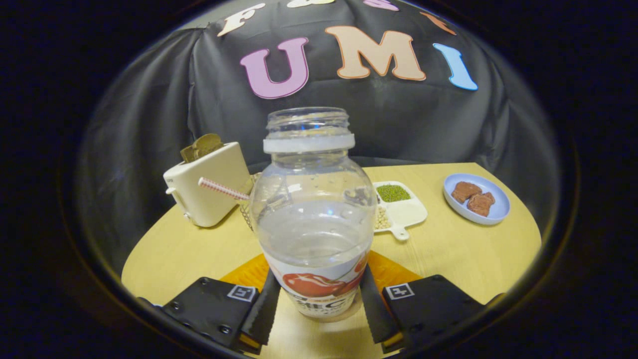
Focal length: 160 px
Operator: Find the depth of the spot at 377,138.
Robot: The spot at 377,138 sits about 0.559 metres away.
Operator: Estimate the distance that separates the spot at 195,172 and the orange coaster at pixel 394,275.
Robot: It comes to 0.369 metres.
Operator: In terms of distance from the camera, does the spot at 278,225 exceed the red-and-white striped straw at pixel 222,189? Answer yes or no.
Robot: no
Operator: The white divided tray at pixel 401,209 and the orange coaster at pixel 394,275: which is further from the camera?
Robot: The white divided tray sits farther back.
Operator: Work out how far the spot at 404,161 is from the camera's viewpoint.
Robot: The spot at 404,161 sits about 0.584 metres away.
